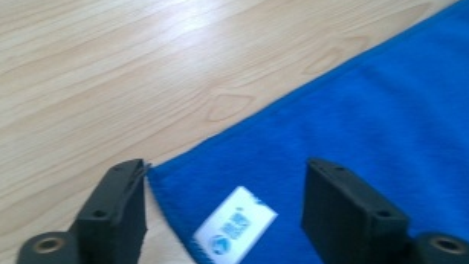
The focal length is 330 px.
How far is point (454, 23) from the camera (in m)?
0.225
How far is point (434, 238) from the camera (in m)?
0.067
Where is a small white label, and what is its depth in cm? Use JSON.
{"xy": [228, 234], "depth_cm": 14.3}
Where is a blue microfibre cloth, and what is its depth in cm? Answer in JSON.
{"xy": [404, 115], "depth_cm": 18.1}
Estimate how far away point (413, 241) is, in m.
0.068
